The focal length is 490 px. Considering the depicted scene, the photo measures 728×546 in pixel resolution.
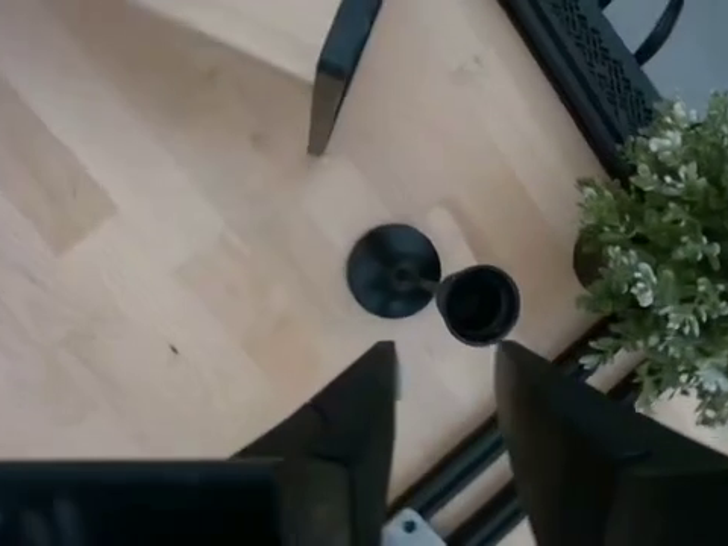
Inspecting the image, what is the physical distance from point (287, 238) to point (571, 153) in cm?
22.6

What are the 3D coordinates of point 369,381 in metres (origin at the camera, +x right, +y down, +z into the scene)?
(0.001, 0.018, 0.083)

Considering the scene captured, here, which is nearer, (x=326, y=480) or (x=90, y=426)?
(x=326, y=480)

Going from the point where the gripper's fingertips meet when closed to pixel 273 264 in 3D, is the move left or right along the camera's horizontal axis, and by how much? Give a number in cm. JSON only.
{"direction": "left", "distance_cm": 7.9}

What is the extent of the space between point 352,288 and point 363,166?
0.287 ft

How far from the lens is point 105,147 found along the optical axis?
32.5 cm

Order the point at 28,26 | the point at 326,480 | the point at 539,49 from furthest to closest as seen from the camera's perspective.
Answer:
the point at 539,49
the point at 28,26
the point at 326,480

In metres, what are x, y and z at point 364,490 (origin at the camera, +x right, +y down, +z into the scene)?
(0.000, 0.030, 0.067)

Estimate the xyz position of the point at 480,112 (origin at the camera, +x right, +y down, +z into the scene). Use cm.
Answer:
(8.7, -11.9, 36.0)

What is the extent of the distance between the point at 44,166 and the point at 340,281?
20.1cm

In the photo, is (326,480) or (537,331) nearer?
(326,480)

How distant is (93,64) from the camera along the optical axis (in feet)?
1.05

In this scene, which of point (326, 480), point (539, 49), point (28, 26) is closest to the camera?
point (326, 480)

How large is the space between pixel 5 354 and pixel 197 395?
120 mm

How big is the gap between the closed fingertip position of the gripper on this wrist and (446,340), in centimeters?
26.4

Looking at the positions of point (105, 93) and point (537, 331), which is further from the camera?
point (537, 331)

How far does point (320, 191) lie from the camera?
347mm

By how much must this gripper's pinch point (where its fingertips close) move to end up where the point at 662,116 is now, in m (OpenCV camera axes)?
(0.136, -0.100, 0.134)

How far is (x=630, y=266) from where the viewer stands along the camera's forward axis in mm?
232

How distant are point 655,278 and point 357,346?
0.668 ft

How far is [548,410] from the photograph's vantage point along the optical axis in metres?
0.07

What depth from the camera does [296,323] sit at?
350mm

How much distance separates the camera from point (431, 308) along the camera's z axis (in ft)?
1.19

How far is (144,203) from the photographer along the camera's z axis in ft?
1.08

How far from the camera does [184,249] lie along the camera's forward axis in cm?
33.6

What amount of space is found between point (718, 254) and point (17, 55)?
15.88 inches

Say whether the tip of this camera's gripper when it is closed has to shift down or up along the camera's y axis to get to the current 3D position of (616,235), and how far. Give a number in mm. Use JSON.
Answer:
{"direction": "up", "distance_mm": 39}
